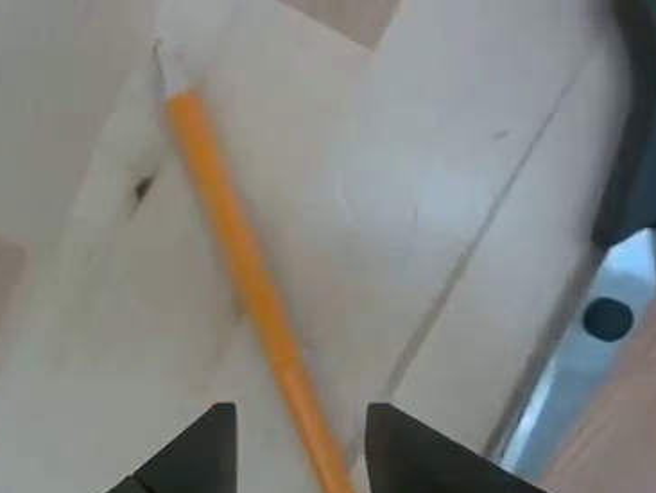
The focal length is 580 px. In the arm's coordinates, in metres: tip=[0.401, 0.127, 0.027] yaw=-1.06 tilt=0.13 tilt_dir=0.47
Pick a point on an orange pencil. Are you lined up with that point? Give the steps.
Orange pencil: pixel (246, 284)
Spot straight below the gripper: (290, 371)
Offset right in the picture ≈ -0.010 m
Offset up in the picture ≈ 0.021 m
Picture right, in the arm's axes = (cos(yaw), sin(yaw)) = (cos(-1.06), sin(-1.06)) = (0.489, -0.872)
Picture up, in the arm's axes = (-sin(yaw), cos(yaw)) = (0.872, 0.489)
Move = offset right × picture right + offset up × picture up = -0.010 × (0.489, -0.872) + 0.021 × (0.872, 0.489) = (0.013, 0.019) m
Goal = tip + move = (0.401, 0.127) + (0.013, 0.019) = (0.414, 0.146) m
Length of the move = √(0.013² + 0.019²) = 0.023 m
Lined up (within 0.02 m)? 0.023 ≥ 0.02, so no
